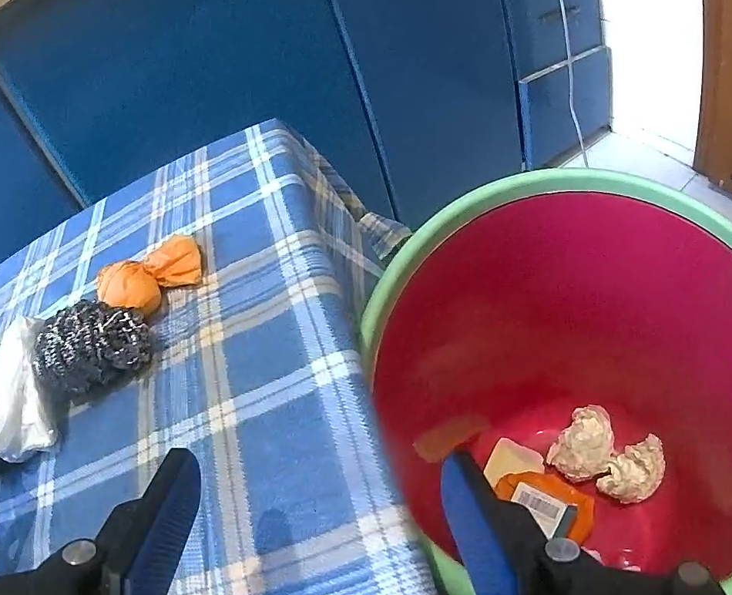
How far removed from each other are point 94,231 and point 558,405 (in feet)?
1.406

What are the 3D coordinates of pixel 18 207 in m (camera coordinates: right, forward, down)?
(-0.471, 0.515, -0.135)

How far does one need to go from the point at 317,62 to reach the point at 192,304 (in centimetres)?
57.2

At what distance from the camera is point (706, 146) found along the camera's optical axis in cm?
91.3

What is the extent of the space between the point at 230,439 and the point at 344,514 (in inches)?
2.28

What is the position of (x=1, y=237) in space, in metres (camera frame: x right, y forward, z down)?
(-0.506, 0.516, -0.096)

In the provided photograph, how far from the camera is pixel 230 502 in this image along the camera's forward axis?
15.3 cm

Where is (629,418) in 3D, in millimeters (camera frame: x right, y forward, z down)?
(232, 357, 100)

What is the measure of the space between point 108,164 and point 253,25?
285mm

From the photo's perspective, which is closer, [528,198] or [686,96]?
[528,198]

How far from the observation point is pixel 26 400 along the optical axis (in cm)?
18.6

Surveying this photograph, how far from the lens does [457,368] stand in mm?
326

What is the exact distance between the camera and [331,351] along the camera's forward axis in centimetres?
18.8

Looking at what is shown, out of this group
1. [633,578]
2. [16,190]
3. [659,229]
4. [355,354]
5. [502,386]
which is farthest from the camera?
[16,190]

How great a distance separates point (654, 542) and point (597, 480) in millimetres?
78

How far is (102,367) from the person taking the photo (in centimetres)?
19.9

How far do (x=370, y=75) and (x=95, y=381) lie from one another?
0.689 metres

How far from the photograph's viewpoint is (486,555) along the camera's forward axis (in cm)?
7.9

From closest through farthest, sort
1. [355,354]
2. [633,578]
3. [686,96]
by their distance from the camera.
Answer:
[633,578] < [355,354] < [686,96]

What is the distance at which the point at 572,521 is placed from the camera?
296 mm

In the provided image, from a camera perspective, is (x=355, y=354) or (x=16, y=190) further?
(x=16, y=190)

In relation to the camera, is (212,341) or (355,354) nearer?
(355,354)

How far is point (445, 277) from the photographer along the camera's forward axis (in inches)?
10.84
